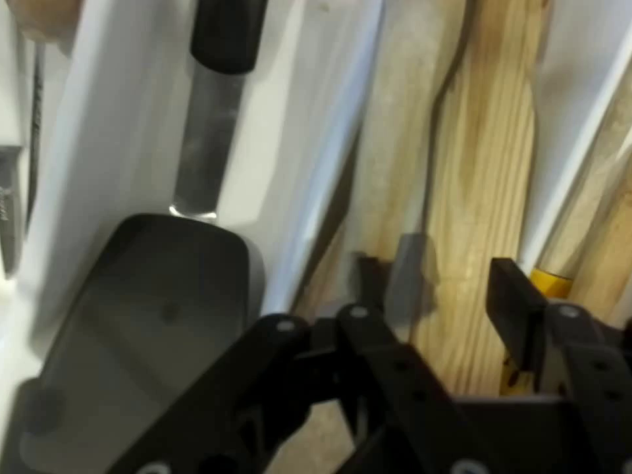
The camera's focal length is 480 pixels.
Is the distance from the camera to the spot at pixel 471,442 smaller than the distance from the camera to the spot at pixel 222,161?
yes
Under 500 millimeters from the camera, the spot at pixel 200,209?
yes
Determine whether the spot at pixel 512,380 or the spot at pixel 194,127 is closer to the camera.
spot at pixel 512,380
